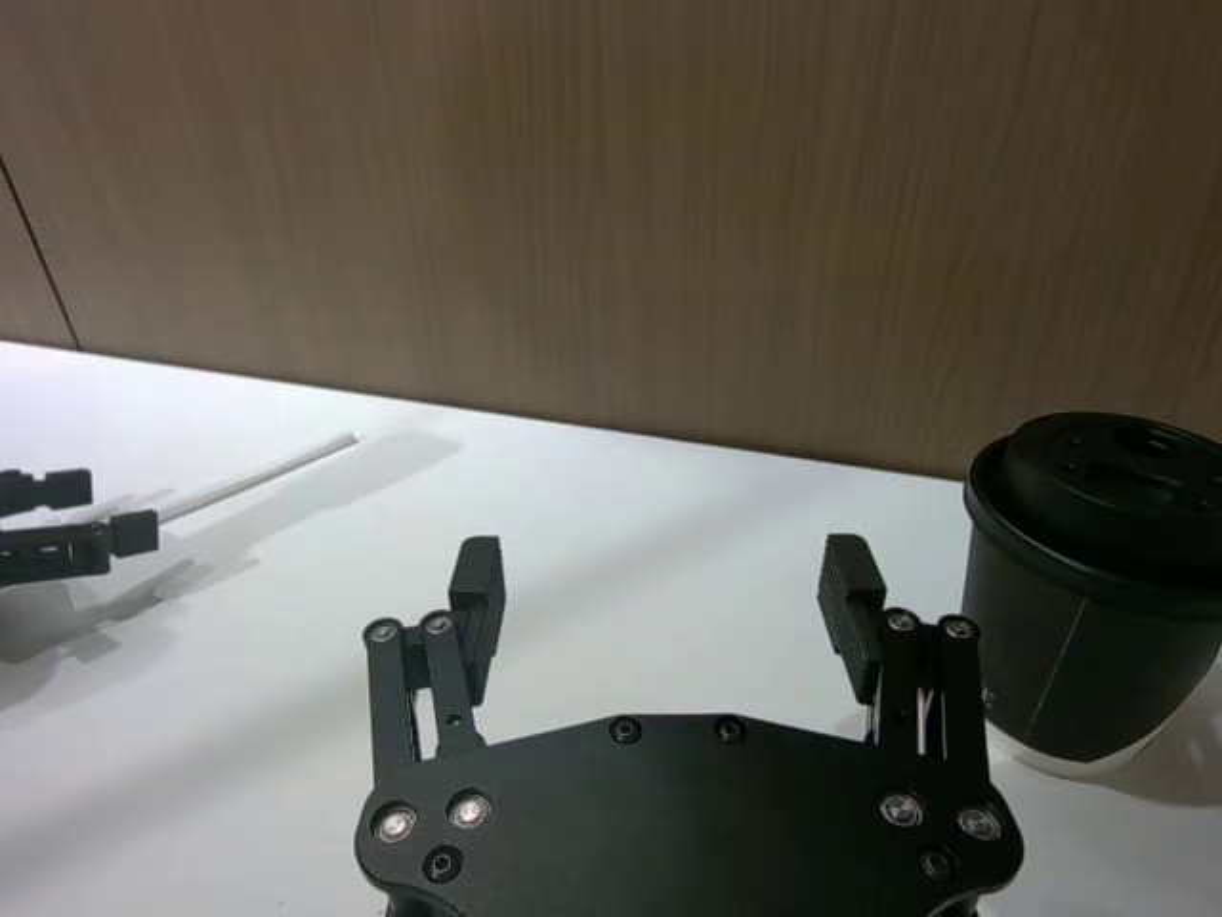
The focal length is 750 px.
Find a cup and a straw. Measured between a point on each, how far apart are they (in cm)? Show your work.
Cup: at (1098, 593), depth ≈ 20.2 cm
Straw: at (260, 476), depth ≈ 43.0 cm
Difference in the image plane ≈ 33.6 cm
Depth difference = 43.0 − 20.2 = 22.8 cm
Distance = √(difference in the image plane² + depth difference²) = √(33.6² + 22.8²) = 40.6 cm
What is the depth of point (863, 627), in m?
0.15
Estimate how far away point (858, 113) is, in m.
0.34
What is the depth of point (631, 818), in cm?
10.8
